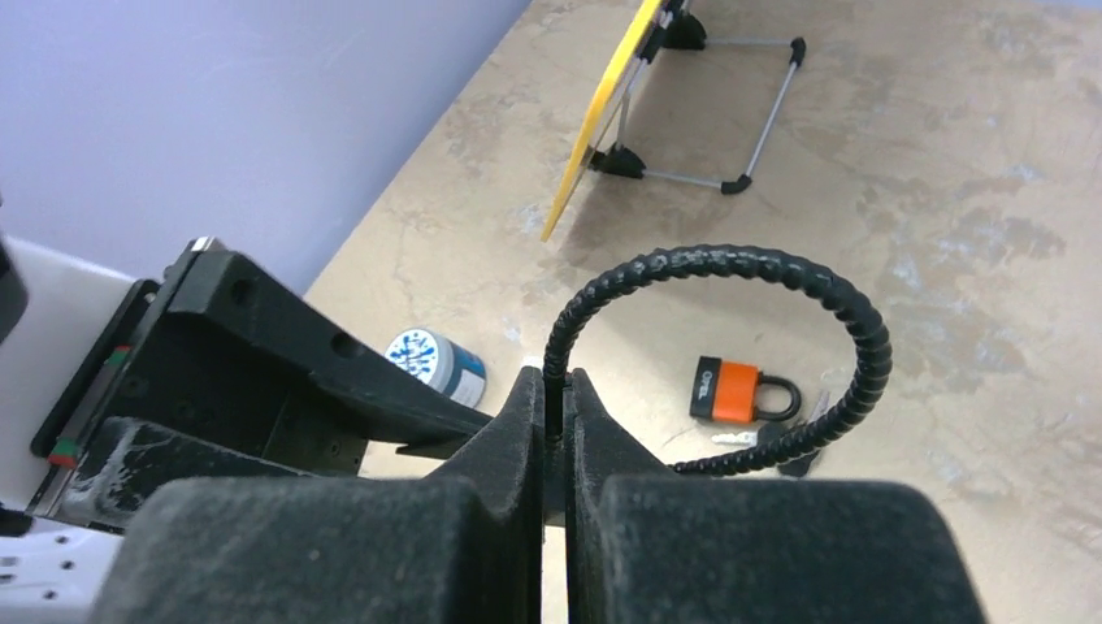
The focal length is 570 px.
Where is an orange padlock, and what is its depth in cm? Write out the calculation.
Location: (728, 382)
Edge pixels: (694, 385), (800, 406)
Size in pixels = √((800 - 694)² + (406 - 385)²) = 108 px
True size ≈ 7.2 cm
Distance = focal length · true size / size in pixels = 570 · 7.2 / 108 = 38.0 cm
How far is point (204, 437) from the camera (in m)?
0.153
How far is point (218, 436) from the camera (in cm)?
15.6
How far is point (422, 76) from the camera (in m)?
0.682
